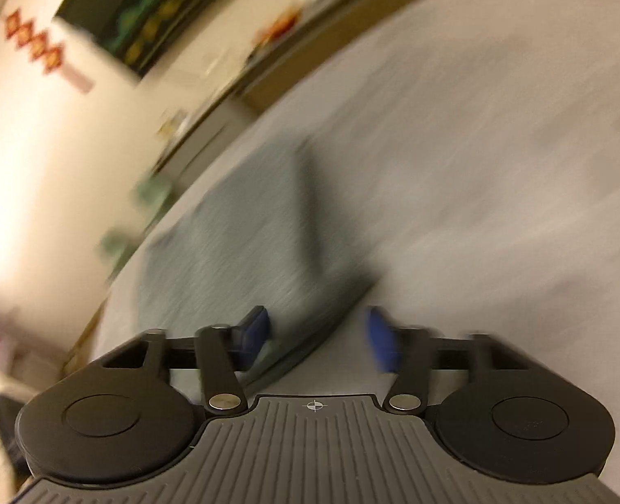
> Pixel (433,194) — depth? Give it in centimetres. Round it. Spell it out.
fifteen centimetres
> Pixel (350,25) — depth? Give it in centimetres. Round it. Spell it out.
one hundred three centimetres
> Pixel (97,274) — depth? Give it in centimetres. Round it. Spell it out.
two hundred forty-two centimetres
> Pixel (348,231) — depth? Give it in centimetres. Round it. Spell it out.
eighteen centimetres
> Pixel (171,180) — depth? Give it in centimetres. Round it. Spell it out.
one hundred fifty-three centimetres
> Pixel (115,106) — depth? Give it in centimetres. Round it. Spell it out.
one hundred forty-six centimetres
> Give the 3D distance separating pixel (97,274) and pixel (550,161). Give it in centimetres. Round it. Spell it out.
three hundred seventeen centimetres
